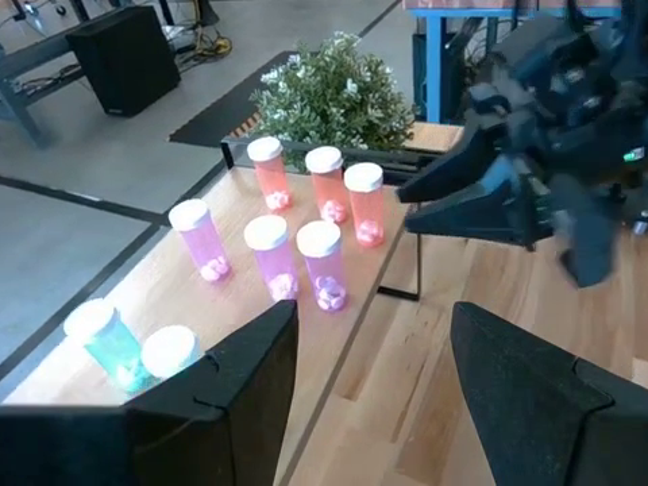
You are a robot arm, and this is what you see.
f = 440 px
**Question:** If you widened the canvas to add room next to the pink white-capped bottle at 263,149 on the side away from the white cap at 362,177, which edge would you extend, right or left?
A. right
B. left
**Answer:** B

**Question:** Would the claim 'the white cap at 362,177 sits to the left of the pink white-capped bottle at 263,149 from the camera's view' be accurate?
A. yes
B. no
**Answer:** B

